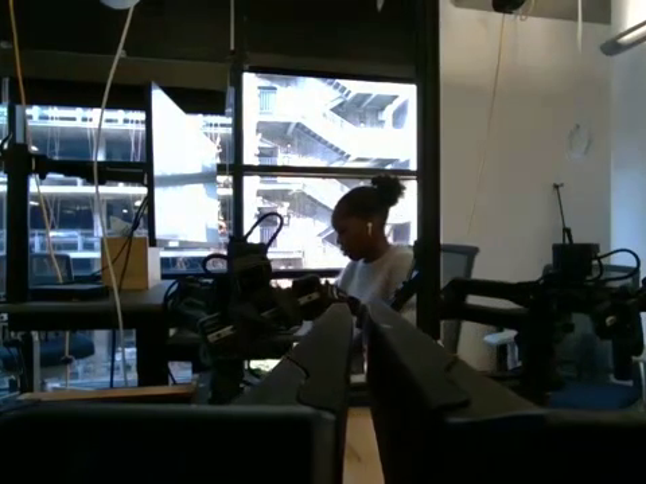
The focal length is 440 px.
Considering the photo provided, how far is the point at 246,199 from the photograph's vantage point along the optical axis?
2982 millimetres

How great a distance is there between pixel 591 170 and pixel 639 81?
0.54 m

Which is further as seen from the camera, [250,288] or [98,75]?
[98,75]

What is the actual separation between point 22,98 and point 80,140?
1.248 feet

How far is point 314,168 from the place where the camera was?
3.03 m

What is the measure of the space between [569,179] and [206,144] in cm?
235.9

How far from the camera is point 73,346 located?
2193 millimetres

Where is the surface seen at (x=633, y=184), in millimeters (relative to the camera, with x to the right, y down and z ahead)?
(1842, -339, 2585)

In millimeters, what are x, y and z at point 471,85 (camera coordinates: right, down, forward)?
(881, -930, 2591)

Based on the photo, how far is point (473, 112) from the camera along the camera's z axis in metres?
2.61

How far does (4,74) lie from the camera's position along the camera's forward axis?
245.6 cm

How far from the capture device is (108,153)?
273.5 cm

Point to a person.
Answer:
(369, 262)

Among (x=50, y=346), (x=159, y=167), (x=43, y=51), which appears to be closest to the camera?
(x=159, y=167)

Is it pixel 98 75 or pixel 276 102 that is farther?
pixel 276 102

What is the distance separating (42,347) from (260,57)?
6.684ft

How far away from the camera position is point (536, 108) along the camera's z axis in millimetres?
2649

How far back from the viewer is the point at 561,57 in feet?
8.62
